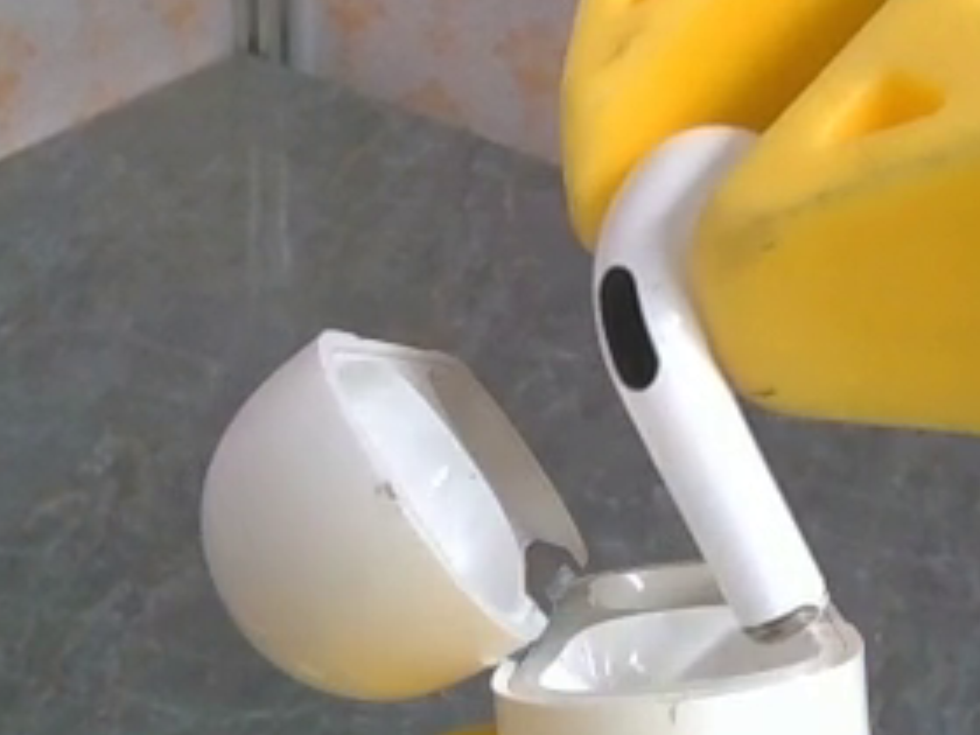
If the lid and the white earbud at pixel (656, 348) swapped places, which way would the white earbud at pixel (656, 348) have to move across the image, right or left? left
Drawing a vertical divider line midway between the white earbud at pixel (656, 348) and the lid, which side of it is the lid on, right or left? left
